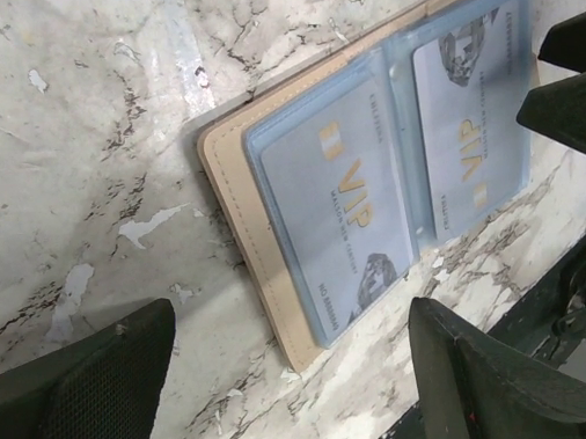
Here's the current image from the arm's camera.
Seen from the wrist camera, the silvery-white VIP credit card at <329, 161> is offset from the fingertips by 0.012 meters right.
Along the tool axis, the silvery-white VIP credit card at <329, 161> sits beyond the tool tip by 0.046 meters.
